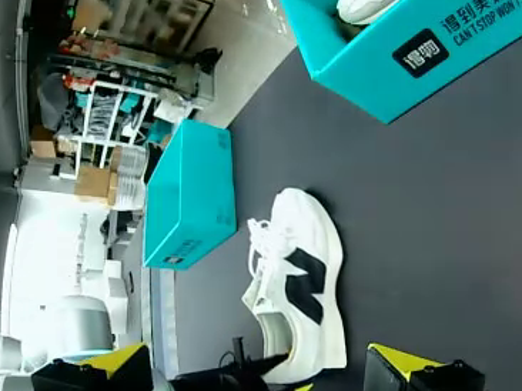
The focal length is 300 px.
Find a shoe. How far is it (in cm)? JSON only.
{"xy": [291, 301], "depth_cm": 37.2}
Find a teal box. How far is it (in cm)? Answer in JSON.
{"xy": [190, 217], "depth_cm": 62.9}
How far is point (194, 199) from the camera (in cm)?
64.9
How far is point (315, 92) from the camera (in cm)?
49.5
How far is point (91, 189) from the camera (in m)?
2.588
